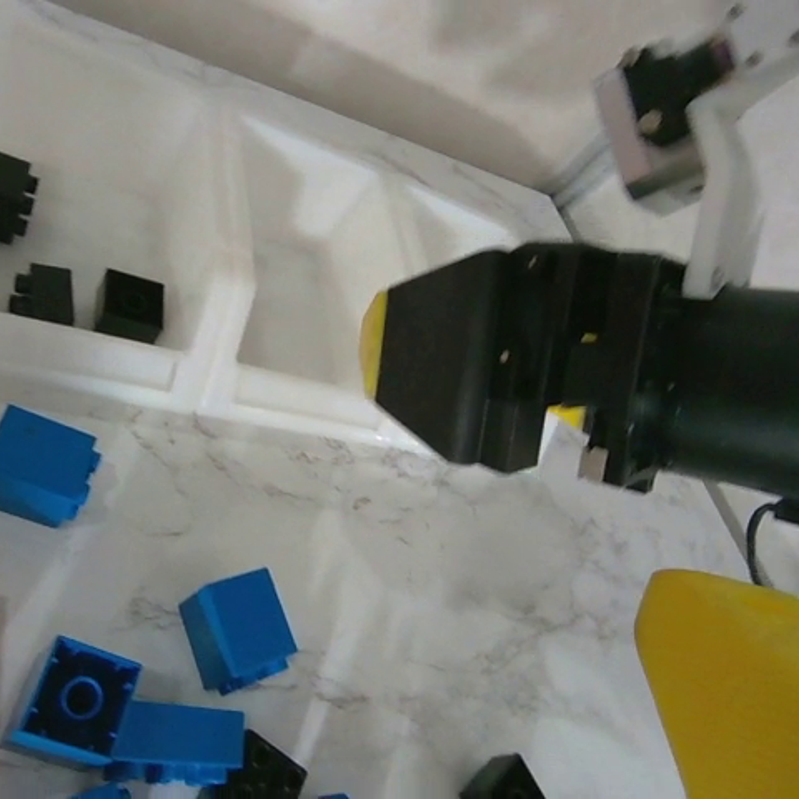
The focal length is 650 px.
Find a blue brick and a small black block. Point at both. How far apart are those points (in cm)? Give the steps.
Blue brick: at (69, 714), depth: about 21.0 cm
Small black block: at (129, 298), depth: about 33.4 cm
Difference across the image: about 15.4 cm
Depth difference = 33.4 - 21.0 = 12.4 cm
Distance = sqrt(difference across the image^2 + depth difference^2) = sqrt(15.4^2 + 12.4^2) = 19.8 cm
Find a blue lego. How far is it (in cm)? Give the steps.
Location: (40, 461)
Opposite edges: (19, 515), (55, 422)
Span in pixels = sqrt((55 - 19)^2 + (515 - 422)^2) = 100 px
True span: about 4.1 cm
Depth = focal length * true span / span in pixels = 650 * 4.1 / 100 = 26.6 cm
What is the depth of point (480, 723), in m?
0.340
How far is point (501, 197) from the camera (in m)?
0.711
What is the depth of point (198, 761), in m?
0.231
